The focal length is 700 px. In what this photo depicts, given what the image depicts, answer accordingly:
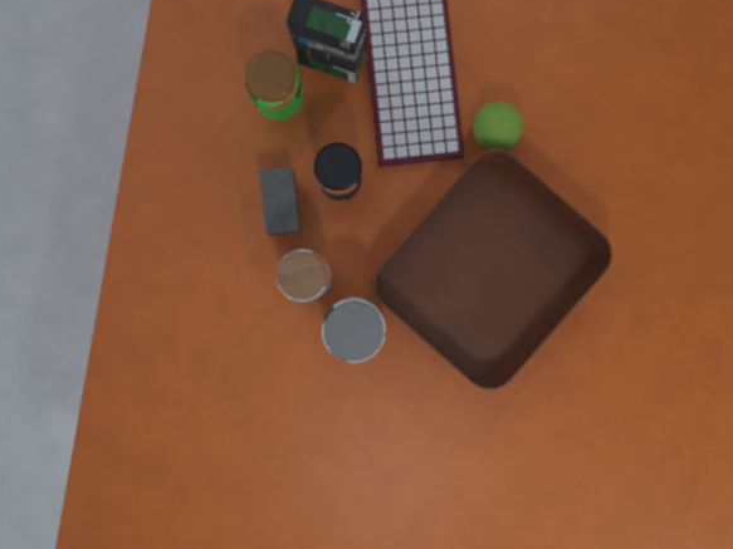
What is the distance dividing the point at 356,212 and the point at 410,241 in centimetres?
9.3

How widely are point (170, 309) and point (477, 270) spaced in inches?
18.39

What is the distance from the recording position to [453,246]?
3.453 ft

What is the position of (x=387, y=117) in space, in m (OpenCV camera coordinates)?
(0.032, -0.235, 1.040)

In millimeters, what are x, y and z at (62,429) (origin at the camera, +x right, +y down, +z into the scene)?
(-807, 410, 1842)

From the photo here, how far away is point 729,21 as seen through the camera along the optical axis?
1.063 meters

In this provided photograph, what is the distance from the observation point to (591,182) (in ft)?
3.473

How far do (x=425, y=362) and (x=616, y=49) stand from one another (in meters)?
0.557

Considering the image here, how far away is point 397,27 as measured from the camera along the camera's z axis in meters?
1.042

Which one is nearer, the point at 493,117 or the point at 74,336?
the point at 493,117

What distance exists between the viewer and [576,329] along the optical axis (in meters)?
1.056

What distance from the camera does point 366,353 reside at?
0.900m

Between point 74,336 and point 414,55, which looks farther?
point 74,336

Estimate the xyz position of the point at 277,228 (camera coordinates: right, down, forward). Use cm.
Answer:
(-13.0, -6.8, 100.9)

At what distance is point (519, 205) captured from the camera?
1054 mm

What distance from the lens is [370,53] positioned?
1.044 metres

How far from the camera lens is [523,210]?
1054mm

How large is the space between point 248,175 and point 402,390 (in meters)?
0.401

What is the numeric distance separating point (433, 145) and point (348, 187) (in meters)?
0.180

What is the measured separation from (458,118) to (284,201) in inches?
11.36
